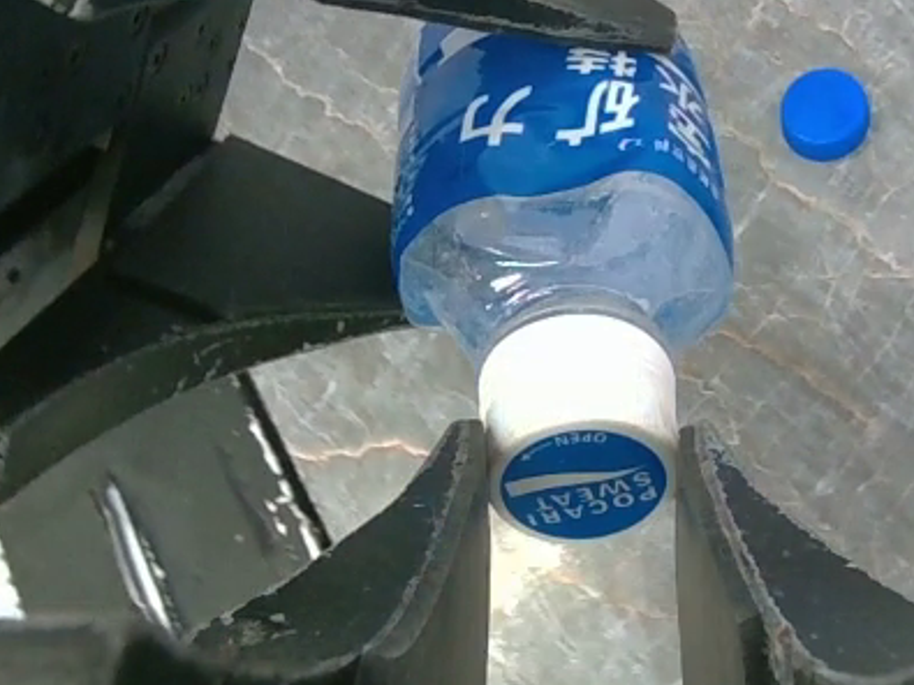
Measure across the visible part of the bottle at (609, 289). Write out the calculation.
Real span ≈ 5.9 cm
Edges: (397, 275), (729, 297)
Span in the image = √((729 − 397)² + (297 − 275)²) = 333 px
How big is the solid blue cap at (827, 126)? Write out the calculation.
Real span ≈ 3.1 cm
Edges: (816, 69), (834, 158)
Span in the image = √((834 − 816)² + (158 − 69)²) = 91 px
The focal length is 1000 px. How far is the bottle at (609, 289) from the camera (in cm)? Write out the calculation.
Depth = focal length × real span / span in the image = 1000 × 5.9 / 333 = 17.7 cm
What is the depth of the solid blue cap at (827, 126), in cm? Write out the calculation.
Depth = focal length × real span / span in the image = 1000 × 3.1 / 91 = 34.1 cm
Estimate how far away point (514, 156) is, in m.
0.17
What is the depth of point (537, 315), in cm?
15.2
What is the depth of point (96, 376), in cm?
16.0
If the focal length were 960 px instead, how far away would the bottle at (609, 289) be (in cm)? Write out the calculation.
Depth = focal length × real span / span in the image = 960 × 5.9 / 333 = 17.0 cm
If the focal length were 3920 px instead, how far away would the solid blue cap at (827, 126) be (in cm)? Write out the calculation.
Depth = focal length × real span / span in the image = 3920 × 3.1 / 91 = 133.5 cm
